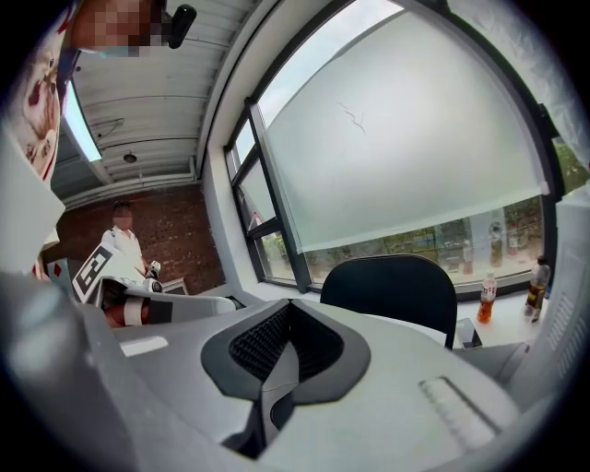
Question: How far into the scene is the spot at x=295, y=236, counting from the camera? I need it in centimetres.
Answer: 120.1 centimetres

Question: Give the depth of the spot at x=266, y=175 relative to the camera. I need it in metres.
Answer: 1.191 metres

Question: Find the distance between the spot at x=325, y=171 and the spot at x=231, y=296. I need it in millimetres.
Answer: 2791 millimetres

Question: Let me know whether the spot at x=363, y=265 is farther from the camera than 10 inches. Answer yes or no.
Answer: yes

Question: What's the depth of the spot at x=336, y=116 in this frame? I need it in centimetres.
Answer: 69.4 centimetres

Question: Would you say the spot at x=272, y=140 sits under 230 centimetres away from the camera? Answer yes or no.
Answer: yes

